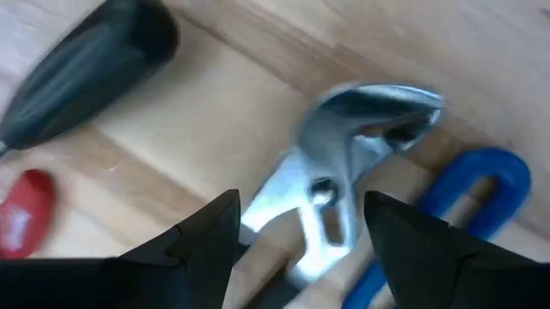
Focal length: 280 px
[request] If you want to line up with the silver wrench, is it a left or a right move?
[reply] Right.
[request] How much should the hand move up or down, in its own frame, to line up with the silver wrench? No need to be exact.
[reply] Up 3 centimetres.
[request] Find the depth of the silver wrench. No need to be exact.
[reply] 9 centimetres.
